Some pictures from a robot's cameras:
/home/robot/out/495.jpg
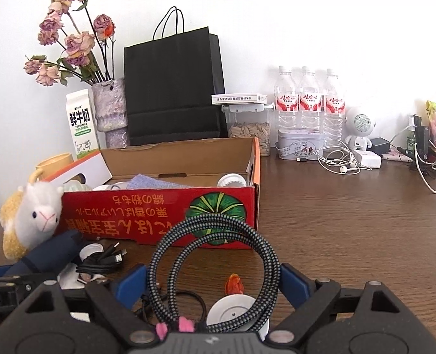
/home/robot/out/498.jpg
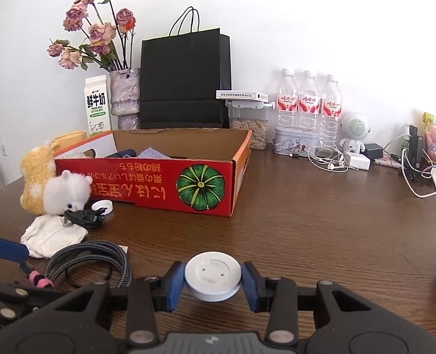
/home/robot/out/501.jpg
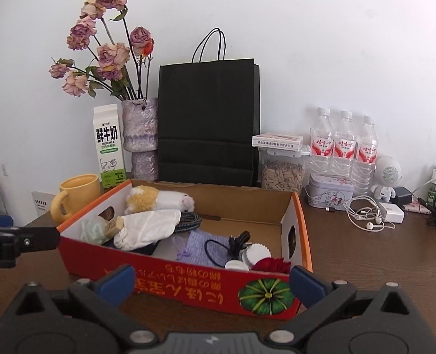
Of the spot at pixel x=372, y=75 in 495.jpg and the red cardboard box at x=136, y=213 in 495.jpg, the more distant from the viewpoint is the spot at pixel x=372, y=75 in 495.jpg.
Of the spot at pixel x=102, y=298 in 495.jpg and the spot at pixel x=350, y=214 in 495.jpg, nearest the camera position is the spot at pixel x=102, y=298 in 495.jpg.
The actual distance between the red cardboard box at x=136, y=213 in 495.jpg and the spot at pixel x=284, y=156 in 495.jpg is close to 39 cm.
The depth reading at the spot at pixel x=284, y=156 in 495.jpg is 53 cm.
